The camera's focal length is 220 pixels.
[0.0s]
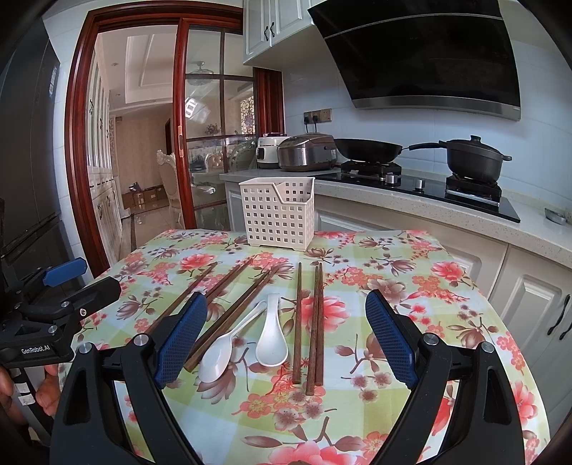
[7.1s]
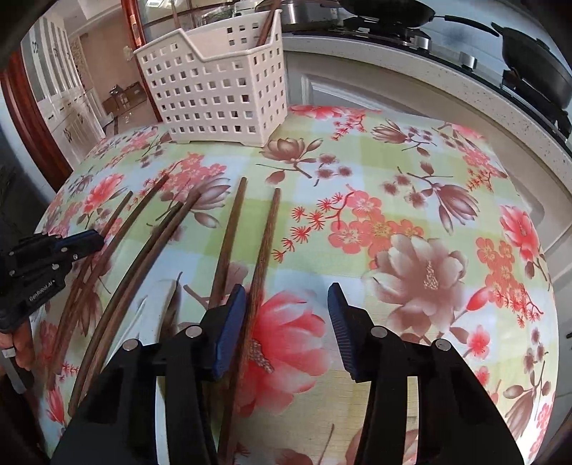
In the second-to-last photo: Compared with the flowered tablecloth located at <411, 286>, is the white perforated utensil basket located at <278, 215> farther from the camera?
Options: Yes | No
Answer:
Yes
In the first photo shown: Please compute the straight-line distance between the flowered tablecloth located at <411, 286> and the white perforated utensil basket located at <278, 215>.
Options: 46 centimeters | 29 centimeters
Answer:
29 centimeters
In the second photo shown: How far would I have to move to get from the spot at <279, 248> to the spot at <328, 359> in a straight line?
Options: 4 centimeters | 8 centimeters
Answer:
8 centimeters
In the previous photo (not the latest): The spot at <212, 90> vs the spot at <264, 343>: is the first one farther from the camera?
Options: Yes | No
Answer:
Yes
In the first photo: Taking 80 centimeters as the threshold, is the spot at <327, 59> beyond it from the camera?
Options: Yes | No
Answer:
Yes
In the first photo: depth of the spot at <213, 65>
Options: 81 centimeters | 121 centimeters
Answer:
121 centimeters
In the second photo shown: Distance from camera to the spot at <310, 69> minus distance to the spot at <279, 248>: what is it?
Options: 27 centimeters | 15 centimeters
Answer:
27 centimeters
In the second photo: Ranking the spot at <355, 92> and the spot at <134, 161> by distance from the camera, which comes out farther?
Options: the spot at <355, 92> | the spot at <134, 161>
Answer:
the spot at <355, 92>
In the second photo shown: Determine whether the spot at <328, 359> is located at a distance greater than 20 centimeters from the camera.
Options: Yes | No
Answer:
No
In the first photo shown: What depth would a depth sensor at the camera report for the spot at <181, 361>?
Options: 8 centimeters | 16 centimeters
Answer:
8 centimeters
